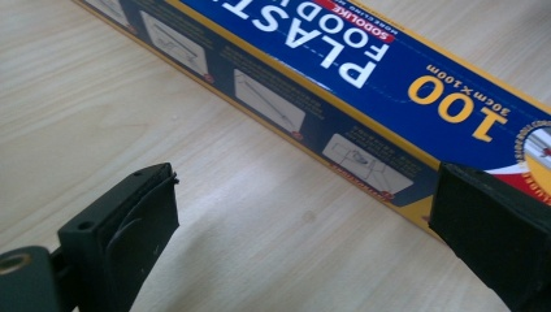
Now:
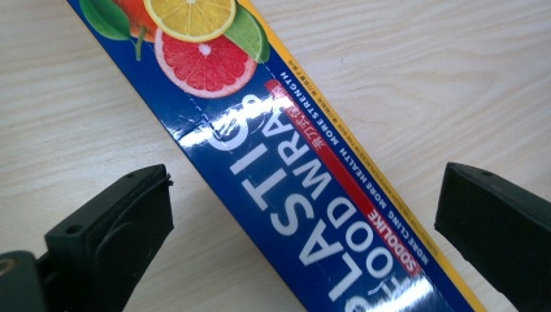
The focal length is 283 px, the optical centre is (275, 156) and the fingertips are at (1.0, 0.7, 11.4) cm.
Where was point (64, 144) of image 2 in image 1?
[75, 85]
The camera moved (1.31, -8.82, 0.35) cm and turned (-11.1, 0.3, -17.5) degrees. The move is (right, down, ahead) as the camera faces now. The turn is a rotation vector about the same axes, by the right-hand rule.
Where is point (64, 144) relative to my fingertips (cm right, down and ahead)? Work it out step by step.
In image 1: (75, 85)
Lens distortion: small
Corrected for the turn = (75, 85) rotated by (11.1, -0.3, 17.5) degrees = (96, -42)
Shift in y = -42 − 144 = -186 px
Pixels from centre = -42 − 156 = -198 px
Depth = (focal length × move down − pixels from centre × move ahead) ÷ shift = (283 × (-8.82) − (-198) × 0.35) ÷ (-186) = (-2496.06 − (-69.3)) ÷ (-186) = -2426.76 ÷ (-186) = 13.0 cm
Right of the camera = (x − centre x) × depth ÷ focal length = (64 − 275) × 13.0 ÷ 283 = -9.7 cm
Down from the camera = (y − centre y) × depth ÷ focal length = (144 − 156) × 13.0 ÷ 283 = -0.6 cm
From the fingertips = (right, down, depth) − fingertips = (-9.7, -0.6, 13.0) − (1.0, 0.7, 11.4) = (-10.7, -1.3, 1.6) cm
Is that point where the fingertips would close? no
